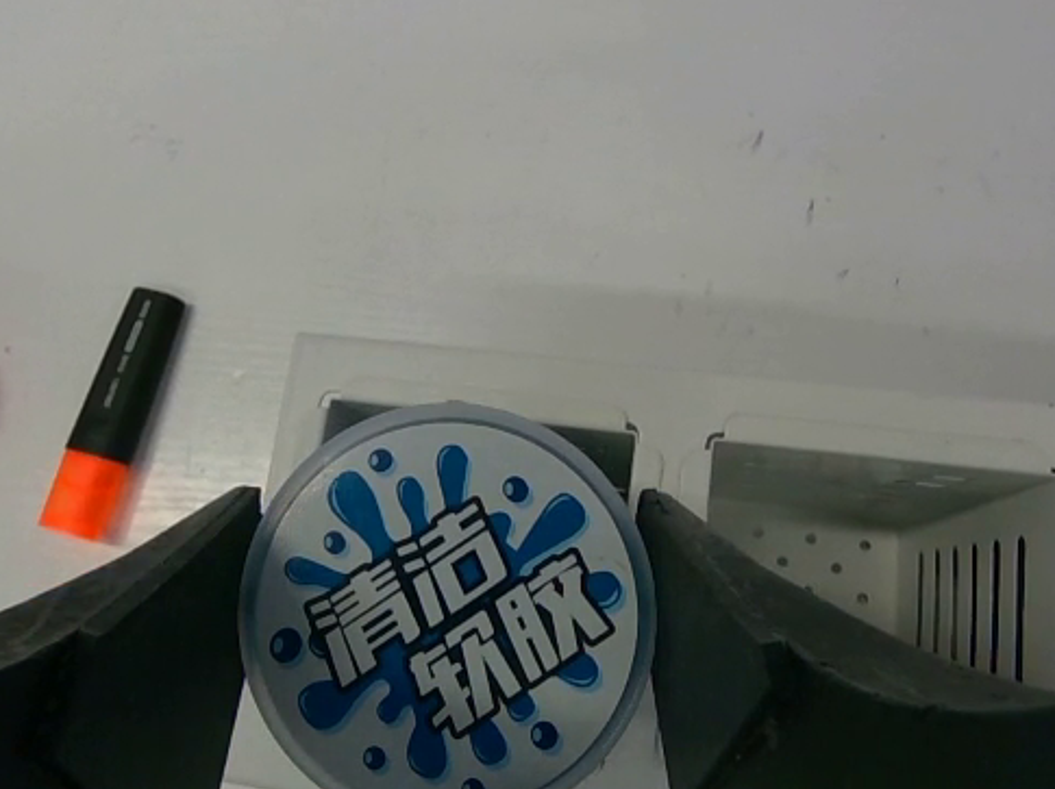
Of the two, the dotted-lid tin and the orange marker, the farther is the orange marker.
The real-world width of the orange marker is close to 25 mm.
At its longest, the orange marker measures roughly 102 mm.
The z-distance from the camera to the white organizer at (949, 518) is 238 mm.
